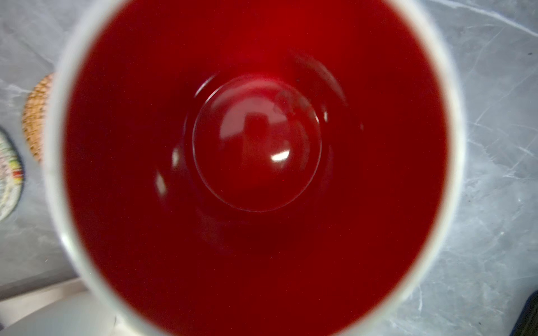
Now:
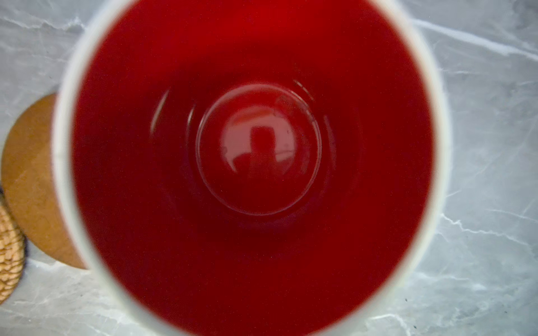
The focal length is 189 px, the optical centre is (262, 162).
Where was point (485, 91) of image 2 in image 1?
[442, 32]
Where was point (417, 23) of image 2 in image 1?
out of view
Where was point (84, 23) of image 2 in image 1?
out of view
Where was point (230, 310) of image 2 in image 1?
on the gripper
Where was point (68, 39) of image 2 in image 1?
out of view
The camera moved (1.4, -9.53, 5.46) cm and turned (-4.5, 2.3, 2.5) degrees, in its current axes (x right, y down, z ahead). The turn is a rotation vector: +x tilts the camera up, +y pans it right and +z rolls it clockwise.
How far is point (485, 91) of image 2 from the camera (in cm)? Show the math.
In image 1: (442, 32)
Lens distortion: small, but non-square pixels can throw off triangulation
Estimated depth: about 12.4 cm
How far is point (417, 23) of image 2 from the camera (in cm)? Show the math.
In image 1: out of view, so can't triangulate
Estimated depth: about 11.9 cm
